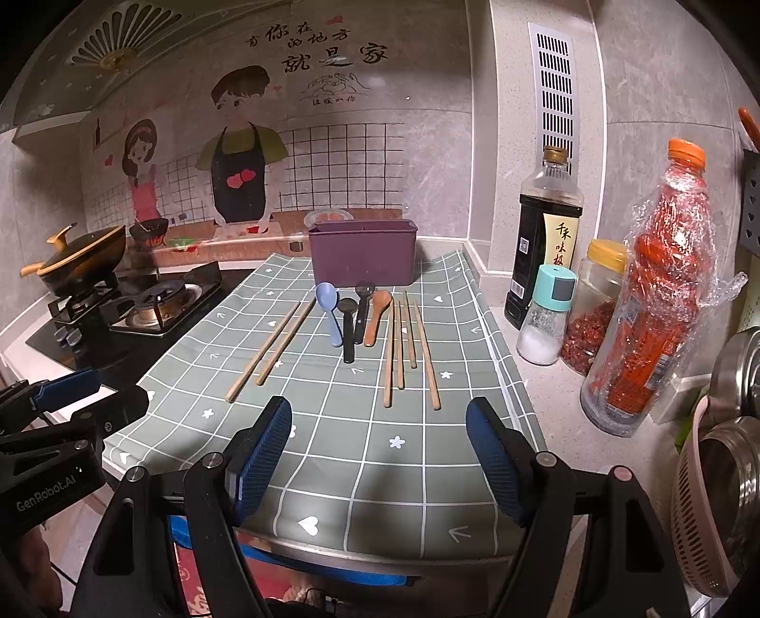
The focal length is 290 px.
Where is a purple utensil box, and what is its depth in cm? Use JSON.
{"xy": [355, 252], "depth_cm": 48.6}
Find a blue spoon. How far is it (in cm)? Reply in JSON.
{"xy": [326, 290], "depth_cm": 46.1}
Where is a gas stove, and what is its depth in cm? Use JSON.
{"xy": [130, 331], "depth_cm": 38.6}
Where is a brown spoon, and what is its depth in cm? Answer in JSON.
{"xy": [381, 299], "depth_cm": 45.7}
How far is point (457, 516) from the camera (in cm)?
15.5
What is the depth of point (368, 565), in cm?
14.4
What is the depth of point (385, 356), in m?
0.346
